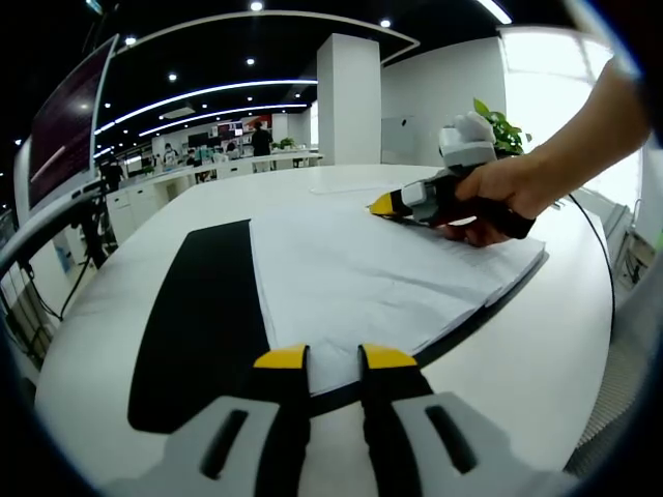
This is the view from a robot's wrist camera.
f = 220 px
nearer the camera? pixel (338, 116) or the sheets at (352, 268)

The sheets at (352, 268) sits closer.

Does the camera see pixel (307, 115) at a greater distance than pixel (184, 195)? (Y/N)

Y

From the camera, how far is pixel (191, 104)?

Its depth is about 157.2 inches.

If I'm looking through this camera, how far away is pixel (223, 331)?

Estimated at 5.2 inches.

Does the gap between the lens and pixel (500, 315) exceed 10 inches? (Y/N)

N

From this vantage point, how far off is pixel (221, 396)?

3.5 inches or so.

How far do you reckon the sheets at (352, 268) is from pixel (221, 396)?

Straight line: 5.9 inches.

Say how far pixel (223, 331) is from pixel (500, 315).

Close to 8.5 inches.

